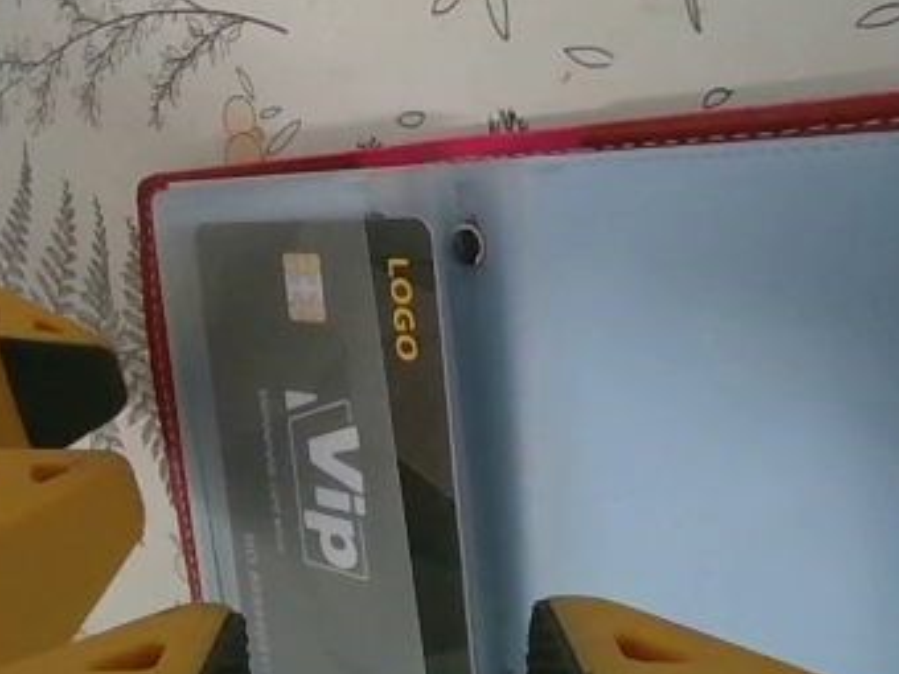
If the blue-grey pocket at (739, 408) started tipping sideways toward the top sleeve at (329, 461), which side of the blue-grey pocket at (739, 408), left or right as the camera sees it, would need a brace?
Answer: Left.
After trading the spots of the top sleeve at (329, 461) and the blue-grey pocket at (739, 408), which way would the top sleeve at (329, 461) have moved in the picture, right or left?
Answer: Right.
